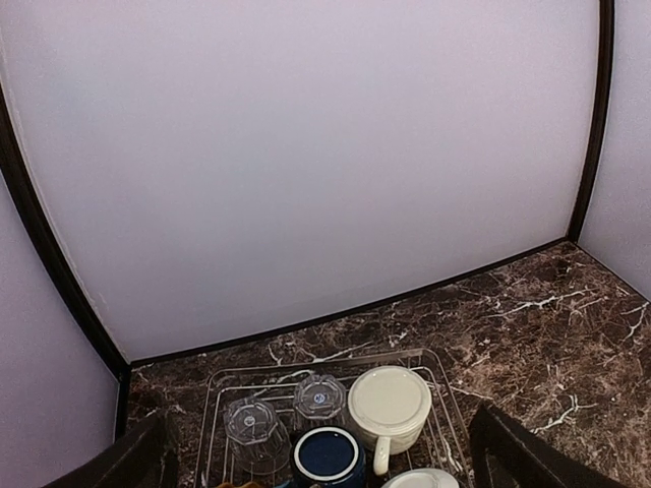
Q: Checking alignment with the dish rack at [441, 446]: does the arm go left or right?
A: The dish rack at [441, 446]? right.
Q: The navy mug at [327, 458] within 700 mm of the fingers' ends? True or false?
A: true
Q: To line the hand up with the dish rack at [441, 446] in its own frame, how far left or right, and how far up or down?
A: Move the gripper 0.174 m right and 0.344 m down.
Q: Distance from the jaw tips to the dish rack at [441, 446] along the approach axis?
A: 0.204 m forward.
